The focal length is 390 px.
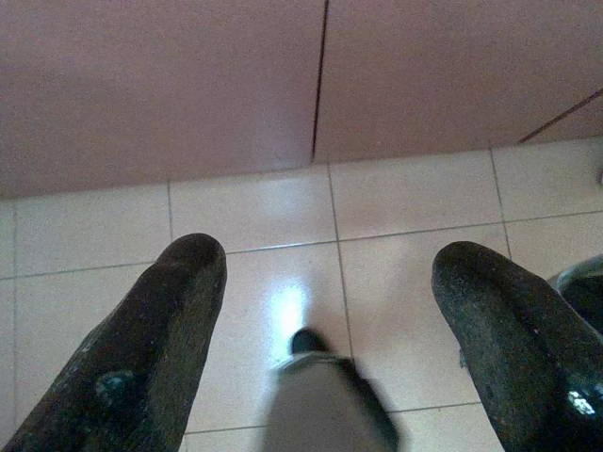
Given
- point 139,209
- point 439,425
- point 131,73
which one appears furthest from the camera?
point 139,209

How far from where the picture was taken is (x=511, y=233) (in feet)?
2.135

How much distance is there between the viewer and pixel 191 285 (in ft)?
0.249

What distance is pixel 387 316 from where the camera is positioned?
64.8 centimetres

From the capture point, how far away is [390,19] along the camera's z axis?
0.309m

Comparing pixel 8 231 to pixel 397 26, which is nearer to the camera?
pixel 397 26

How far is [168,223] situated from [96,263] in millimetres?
154

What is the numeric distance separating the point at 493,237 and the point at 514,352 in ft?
2.114

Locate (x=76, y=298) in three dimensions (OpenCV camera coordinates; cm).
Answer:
(-41.9, 13.6, 69.3)

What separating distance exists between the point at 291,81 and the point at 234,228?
35.2cm

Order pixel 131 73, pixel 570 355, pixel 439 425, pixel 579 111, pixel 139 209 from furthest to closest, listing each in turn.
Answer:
pixel 139 209
pixel 439 425
pixel 579 111
pixel 131 73
pixel 570 355

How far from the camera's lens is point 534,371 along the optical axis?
63 mm

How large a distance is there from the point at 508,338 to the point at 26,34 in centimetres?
35.8

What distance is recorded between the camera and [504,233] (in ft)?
2.110

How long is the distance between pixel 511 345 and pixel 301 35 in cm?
30.9

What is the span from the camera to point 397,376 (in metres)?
0.637

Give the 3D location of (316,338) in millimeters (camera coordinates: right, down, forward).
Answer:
(18, 192, 637)

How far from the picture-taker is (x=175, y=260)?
8.3cm

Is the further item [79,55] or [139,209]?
[139,209]

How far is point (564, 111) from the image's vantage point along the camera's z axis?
549mm

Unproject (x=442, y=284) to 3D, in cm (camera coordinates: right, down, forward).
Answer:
(3.5, 1.6, 9.8)

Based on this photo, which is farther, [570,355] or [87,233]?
[87,233]

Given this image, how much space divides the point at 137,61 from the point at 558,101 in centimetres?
52.4
